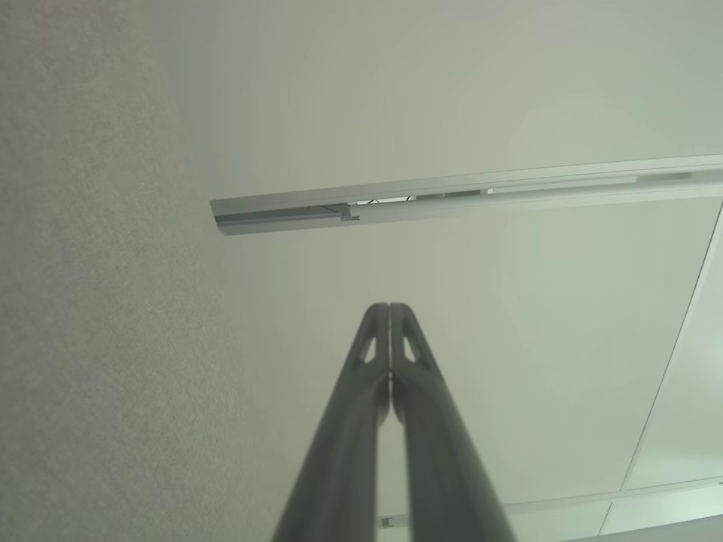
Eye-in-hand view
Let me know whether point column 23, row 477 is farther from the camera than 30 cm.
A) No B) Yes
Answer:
A
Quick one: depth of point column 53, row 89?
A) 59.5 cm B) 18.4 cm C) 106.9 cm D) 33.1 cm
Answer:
B
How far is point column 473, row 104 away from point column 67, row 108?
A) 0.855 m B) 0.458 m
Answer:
B
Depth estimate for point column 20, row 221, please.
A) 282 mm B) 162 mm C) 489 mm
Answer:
B
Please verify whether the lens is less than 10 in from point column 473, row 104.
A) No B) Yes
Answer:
A
